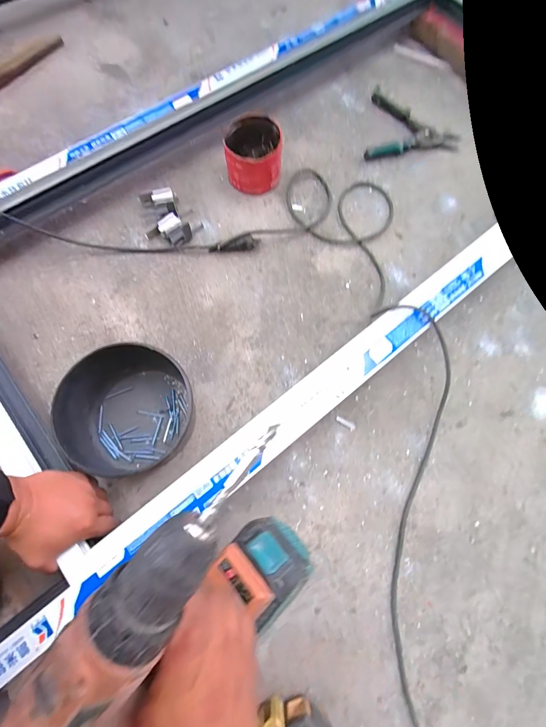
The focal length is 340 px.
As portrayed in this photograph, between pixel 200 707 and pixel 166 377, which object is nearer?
pixel 200 707

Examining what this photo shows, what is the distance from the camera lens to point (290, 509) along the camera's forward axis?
0.537 metres

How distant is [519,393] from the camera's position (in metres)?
0.604

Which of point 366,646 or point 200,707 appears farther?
point 366,646

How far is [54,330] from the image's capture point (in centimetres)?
60.9

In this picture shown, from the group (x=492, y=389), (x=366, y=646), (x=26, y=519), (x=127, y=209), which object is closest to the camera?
(x=26, y=519)

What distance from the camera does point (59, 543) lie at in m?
0.397

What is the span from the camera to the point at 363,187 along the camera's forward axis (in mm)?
708

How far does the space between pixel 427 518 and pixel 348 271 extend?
44.4cm

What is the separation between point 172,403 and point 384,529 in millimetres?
391

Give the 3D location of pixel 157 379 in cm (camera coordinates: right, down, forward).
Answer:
(-19.6, 2.6, 58.1)

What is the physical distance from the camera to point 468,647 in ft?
1.617

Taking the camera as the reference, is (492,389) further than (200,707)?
Yes

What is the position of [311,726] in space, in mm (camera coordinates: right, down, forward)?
(46, 431, 407)

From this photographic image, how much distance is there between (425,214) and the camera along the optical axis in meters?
0.699

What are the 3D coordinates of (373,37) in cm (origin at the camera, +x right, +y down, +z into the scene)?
(21.9, -71.0, 74.9)

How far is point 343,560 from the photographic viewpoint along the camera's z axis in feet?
1.698

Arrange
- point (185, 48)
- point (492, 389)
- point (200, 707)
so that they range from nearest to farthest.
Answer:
point (200, 707) < point (492, 389) < point (185, 48)

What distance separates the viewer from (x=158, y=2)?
0.836 meters

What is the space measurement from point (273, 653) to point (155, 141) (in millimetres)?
875

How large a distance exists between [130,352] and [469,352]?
1.969ft

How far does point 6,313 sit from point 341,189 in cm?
67.8

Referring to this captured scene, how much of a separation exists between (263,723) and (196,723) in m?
0.302
